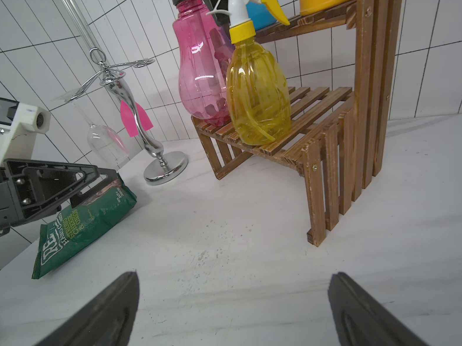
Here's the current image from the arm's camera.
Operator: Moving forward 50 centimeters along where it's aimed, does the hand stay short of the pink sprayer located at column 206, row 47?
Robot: No.
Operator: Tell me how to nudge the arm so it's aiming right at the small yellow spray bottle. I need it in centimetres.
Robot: 2.6 centimeters right; 6.8 centimeters up.
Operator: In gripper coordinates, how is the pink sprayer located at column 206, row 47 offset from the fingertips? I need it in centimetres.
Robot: 5.1 centimeters left; 11.3 centimeters up; 32.0 centimeters forward.
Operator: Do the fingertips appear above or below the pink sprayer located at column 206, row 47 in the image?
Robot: Below.
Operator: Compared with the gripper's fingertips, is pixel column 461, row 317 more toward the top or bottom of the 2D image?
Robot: Bottom.
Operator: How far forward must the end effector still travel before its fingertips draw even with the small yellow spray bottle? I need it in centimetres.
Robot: 21.1 centimeters.
